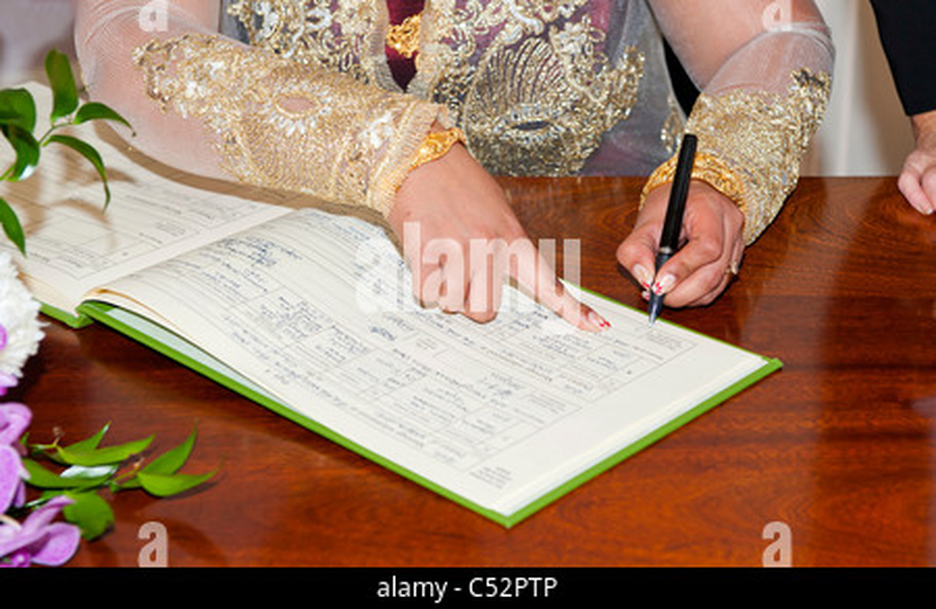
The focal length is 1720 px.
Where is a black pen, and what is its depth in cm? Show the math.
Location: (674, 217)
Edges: (652, 325), (691, 134)
Apparent size = √((691 - 652)² + (325 - 134)²) = 195 px
Physical size ≈ 12.5 cm
Distance from the camera = focal length × physical size / apparent size = 1720 × 12.5 / 195 = 110.3 cm
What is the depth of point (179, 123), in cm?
118.3
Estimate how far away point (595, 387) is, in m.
0.99
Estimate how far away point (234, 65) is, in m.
1.17
